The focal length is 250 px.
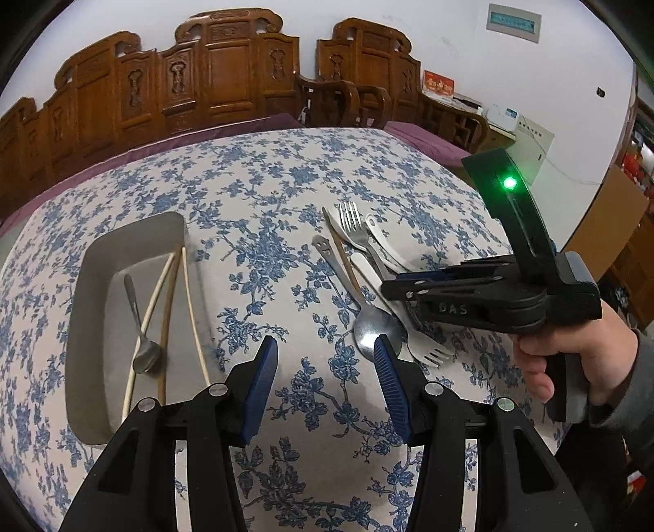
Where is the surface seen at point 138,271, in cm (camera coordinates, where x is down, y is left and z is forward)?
(-0.7, 21.0, 22.3)

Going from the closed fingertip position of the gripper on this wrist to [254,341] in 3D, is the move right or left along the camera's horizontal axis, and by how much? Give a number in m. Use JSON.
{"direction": "left", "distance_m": 0.060}

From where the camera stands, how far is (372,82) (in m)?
1.11

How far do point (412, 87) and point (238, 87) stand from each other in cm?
104.9

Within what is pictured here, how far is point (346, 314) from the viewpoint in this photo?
0.742 ft

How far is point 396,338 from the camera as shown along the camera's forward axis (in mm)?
210

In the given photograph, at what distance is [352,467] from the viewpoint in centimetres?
14.0

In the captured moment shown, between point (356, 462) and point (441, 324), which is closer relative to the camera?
point (356, 462)

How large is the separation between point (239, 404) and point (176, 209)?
1.093 ft

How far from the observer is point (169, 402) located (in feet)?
0.49

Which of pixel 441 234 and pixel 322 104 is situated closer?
pixel 441 234

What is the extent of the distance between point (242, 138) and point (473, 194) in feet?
1.78

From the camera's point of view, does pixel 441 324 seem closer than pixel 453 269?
No

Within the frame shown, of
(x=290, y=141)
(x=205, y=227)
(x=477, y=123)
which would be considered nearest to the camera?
(x=205, y=227)

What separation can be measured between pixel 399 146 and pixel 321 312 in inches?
21.96

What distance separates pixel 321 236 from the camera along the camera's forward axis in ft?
0.96

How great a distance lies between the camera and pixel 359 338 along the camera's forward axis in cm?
20.7

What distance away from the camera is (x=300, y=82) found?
2.997 feet

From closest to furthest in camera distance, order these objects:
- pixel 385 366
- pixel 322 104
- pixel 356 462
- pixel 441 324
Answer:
pixel 385 366, pixel 356 462, pixel 441 324, pixel 322 104

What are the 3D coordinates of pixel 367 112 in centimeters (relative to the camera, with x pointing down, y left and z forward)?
(-64.2, -15.8, 81.0)

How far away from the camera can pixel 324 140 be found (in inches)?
20.88

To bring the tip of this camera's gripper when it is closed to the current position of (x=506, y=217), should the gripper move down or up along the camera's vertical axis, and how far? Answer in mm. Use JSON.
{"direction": "up", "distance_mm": 68}

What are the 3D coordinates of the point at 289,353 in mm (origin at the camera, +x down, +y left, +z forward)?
(60, 30, 195)

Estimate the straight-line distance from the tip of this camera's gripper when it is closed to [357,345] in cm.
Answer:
8.2

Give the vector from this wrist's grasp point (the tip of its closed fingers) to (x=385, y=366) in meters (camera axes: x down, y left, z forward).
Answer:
(0.000, -0.024, -0.037)

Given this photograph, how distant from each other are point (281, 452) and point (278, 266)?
176 millimetres

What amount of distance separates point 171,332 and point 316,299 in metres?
0.14
